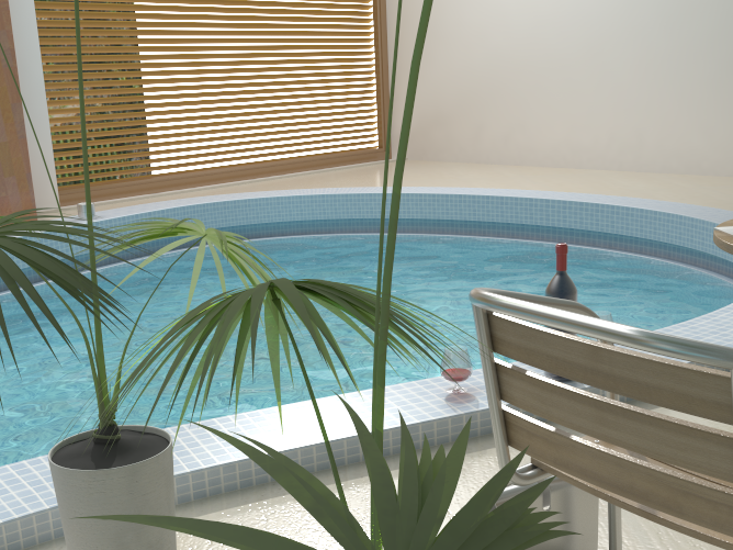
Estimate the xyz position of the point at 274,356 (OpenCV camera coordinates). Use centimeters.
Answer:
(-13, 11, 136)

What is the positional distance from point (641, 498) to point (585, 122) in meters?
8.37

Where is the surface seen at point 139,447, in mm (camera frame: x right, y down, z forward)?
(-467, 356, 2028)

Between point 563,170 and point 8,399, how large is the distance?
6.46 m

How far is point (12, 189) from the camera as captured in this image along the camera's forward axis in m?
7.26

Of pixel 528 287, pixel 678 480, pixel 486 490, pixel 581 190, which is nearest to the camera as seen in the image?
pixel 486 490

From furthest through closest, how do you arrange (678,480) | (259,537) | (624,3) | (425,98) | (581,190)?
(425,98)
(624,3)
(581,190)
(678,480)
(259,537)

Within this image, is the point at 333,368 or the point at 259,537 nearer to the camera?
the point at 259,537

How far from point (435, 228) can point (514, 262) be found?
133 cm

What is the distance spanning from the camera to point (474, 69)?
1018cm

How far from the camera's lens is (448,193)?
297 inches

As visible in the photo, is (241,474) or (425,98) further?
(425,98)

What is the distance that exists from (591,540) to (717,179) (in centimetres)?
698

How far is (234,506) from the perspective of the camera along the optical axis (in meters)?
2.47

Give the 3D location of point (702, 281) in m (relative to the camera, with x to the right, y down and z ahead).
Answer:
(2.03, 0.04, 5.77)

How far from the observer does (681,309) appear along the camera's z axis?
517 cm

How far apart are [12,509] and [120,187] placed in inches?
255

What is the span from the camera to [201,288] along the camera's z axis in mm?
6156

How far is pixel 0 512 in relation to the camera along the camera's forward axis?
232 centimetres

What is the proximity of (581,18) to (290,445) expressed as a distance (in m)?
7.56

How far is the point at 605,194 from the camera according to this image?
25.3 ft

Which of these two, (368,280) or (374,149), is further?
(374,149)

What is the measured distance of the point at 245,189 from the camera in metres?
8.87
